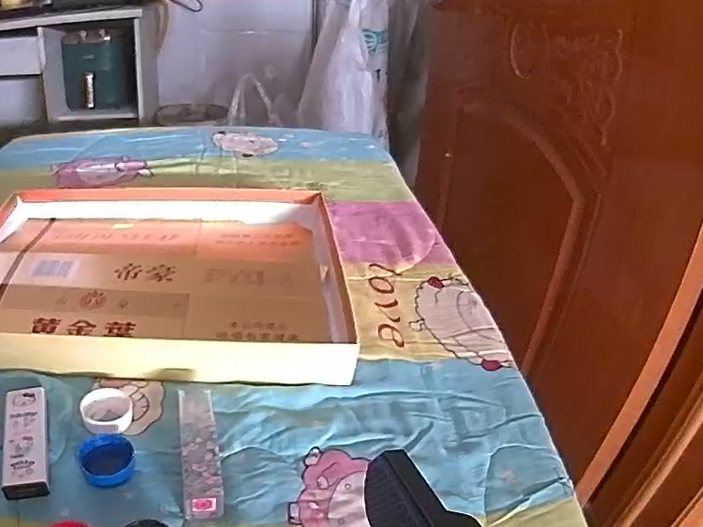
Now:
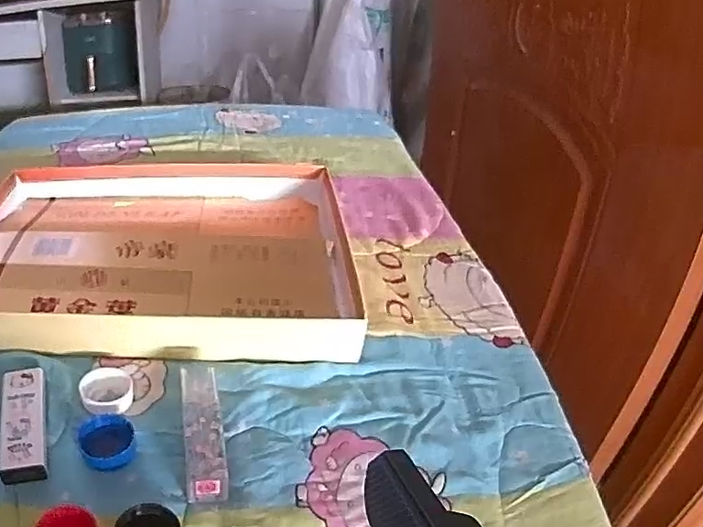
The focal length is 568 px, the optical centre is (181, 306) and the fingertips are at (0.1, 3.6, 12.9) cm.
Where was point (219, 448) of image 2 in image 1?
[214, 467]
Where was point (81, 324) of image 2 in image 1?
[80, 345]
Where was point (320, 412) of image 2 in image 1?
[312, 433]
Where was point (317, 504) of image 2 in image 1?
[308, 521]
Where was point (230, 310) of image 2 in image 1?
[225, 333]
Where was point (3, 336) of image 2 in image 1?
[4, 355]
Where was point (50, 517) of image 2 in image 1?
out of view
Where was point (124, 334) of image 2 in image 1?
[123, 355]
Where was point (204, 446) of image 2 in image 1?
[200, 465]
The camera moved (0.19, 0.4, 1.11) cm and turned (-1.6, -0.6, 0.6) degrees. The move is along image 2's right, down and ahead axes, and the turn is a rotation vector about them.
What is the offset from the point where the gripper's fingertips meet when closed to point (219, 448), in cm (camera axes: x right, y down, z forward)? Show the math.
In image 1: (214, 467)
Lens distortion: small
Corrected for the turn = (214, 467) rotated by (1.6, 0.6, -0.6) degrees = (221, 450)
Shift in x = 221 - 219 = 2 px, too small to triangulate
Depth by eye ~ 26.6 cm
Right of the camera ~ 1.8 cm
Down from the camera ~ 6.8 cm
Offset = (right, down, depth) - fingertips = (1.8, 6.8, 26.6) - (0.1, 3.6, 12.9) = (1.7, 3.2, 13.7) cm
Is that point where the fingertips would close? no
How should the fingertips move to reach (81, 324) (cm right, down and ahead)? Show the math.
In image 1: (80, 345)
Lens distortion: small
Corrected for the turn = (80, 345) rotated by (1.6, 0.6, -0.6) degrees = (87, 330)
Shift in x = 87 - 81 = 6 px, too small to triangulate
Depth by eye ~ 33.8 cm
Right of the camera ~ -6.1 cm
Down from the camera ~ 1.1 cm
Offset = (right, down, depth) - fingertips = (-6.1, 1.1, 33.8) - (0.1, 3.6, 12.9) = (-6.2, -2.5, 20.9) cm
Is that point where the fingertips would close? no
